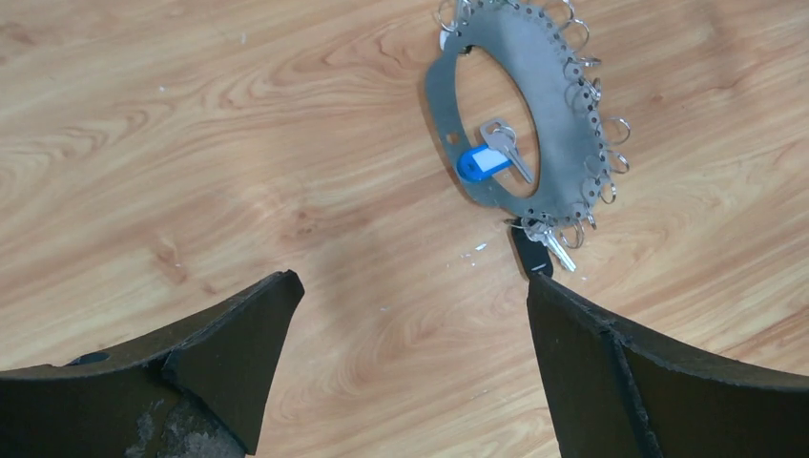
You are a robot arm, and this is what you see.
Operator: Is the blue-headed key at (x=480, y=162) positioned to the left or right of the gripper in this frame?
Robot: For alignment with the blue-headed key at (x=480, y=162), the direction of travel is right.
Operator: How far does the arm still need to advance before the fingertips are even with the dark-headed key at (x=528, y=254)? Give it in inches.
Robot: Looking down the gripper's axis, the fingertips are behind the dark-headed key at (x=528, y=254) by 3.5 inches.
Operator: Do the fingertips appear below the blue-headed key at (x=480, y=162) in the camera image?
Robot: Yes.
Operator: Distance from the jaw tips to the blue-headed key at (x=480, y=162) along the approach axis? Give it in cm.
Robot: Along the tool axis, the blue-headed key at (x=480, y=162) sits beyond the tool tip by 13.4 centimetres.
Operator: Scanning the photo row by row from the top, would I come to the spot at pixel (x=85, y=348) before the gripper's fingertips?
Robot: No.
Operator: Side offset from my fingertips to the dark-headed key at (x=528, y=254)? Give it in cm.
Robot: The horizontal offset in the image from the tool tip to the dark-headed key at (x=528, y=254) is 8.2 centimetres to the right.
